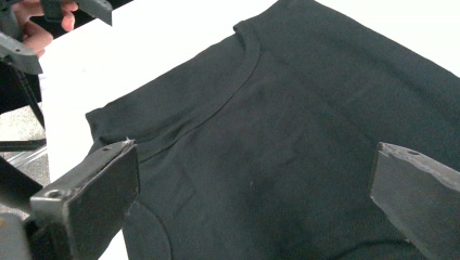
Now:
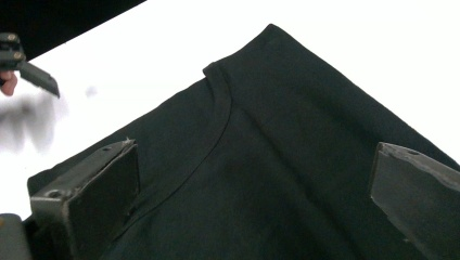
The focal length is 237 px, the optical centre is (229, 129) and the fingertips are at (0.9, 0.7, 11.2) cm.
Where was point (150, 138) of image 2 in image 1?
[190, 78]
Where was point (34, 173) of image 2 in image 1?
[89, 110]
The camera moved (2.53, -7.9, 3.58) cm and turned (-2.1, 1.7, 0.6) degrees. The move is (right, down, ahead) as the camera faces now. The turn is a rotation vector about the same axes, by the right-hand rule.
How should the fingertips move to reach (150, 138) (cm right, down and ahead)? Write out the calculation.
In image 1: (190, 78)
Lens distortion: small
With the camera's turn undone = (190, 78) rotated by (2.1, -1.7, -0.6) degrees = (182, 69)
Disparity in y = 69 - 138 = -69 px
Pixels from centre = 69 - 129 = -60 px
Depth = (focal length * move down - pixels from centre * move ahead) / disparity = (237 * (-7.9) - (-60) * 3.58) / (-69) = (-1872.3 - (-214.8)) / (-69) = -1657.5 / (-69) = 24.0 cm
Right of the camera = (x - centre x) * depth / focal length = (150 - 229) * 24.0 / 237 = -8.0 cm
Down from the camera = (y - centre y) * depth / focal length = (138 - 129) * 24.0 / 237 = 0.9 cm
From the fingertips = (right, down, depth) - fingertips = (-8.0, 0.9, 24.0) - (0.9, 0.7, 11.2) = (-8.9, 0.2, 12.8) cm
Between the fingers? no
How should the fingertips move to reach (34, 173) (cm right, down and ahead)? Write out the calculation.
In image 1: (89, 110)
Lens distortion: small
With the camera's turn undone = (89, 110) rotated by (2.1, -1.7, -0.6) degrees = (79, 102)
Disparity in y = 102 - 173 = -71 px
Pixels from centre = 102 - 129 = -27 px
Depth = (focal length * move down - pixels from centre * move ahead) / disparity = (237 * (-7.9) - (-27) * 3.58) / (-71) = (-1872.3 - (-96.66)) / (-71) = -1775.64 / (-71) = 25.0 cm
Right of the camera: about -20.9 cm
Down from the camera: about 4.7 cm
From the fingertips = (right, down, depth) - fingertips = (-20.9, 4.7, 25.0) - (0.9, 0.7, 11.2) = (-21.8, 4.0, 13.8) cm
Between the fingers? no
